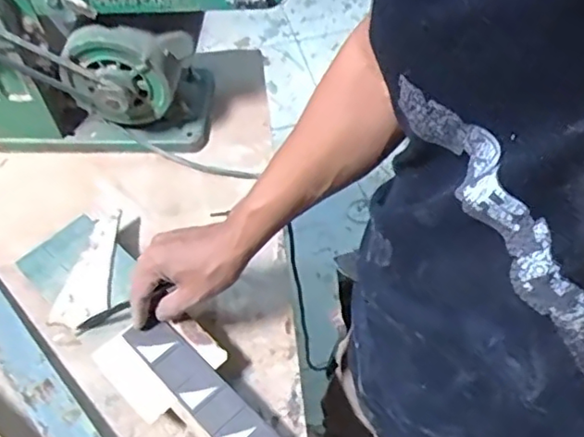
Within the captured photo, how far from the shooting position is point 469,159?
28.8 cm

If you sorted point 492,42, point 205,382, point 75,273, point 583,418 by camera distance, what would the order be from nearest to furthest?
point 492,42, point 583,418, point 205,382, point 75,273

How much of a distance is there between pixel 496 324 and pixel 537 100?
11.9 cm

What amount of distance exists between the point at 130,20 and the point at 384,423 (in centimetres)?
54.4

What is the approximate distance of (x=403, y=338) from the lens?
0.380 meters

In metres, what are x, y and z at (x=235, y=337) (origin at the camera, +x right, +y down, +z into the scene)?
(-0.064, 0.138, 0.697)

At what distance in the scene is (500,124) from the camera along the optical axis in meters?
0.246

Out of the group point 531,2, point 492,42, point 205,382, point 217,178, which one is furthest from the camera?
point 217,178

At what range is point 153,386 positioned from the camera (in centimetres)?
62.0

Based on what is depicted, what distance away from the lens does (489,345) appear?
0.295 meters

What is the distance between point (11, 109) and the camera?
84.0 centimetres

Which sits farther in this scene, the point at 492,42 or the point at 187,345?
the point at 187,345

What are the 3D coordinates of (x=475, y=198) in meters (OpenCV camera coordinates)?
(0.081, -0.009, 0.262)

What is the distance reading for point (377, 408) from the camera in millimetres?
492

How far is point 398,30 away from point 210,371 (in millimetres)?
442

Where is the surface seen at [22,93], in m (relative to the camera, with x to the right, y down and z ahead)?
(-0.343, -0.158, 0.819)

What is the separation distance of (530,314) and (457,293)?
56mm

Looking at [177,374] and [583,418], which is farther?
[177,374]

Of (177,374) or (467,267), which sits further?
(177,374)

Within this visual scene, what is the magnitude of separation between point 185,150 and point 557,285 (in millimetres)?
701

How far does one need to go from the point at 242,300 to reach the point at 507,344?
48.4 centimetres

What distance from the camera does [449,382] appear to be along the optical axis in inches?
13.49

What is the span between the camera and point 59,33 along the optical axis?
75.6cm
